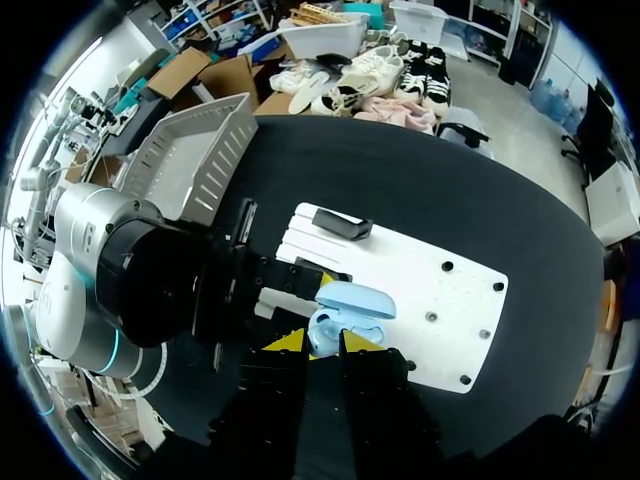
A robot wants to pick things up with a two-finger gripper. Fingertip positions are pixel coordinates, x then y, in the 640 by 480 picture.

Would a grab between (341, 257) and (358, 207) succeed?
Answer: Yes

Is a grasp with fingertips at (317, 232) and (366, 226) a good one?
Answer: No

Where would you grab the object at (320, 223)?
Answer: [[336, 246], [349, 213]]

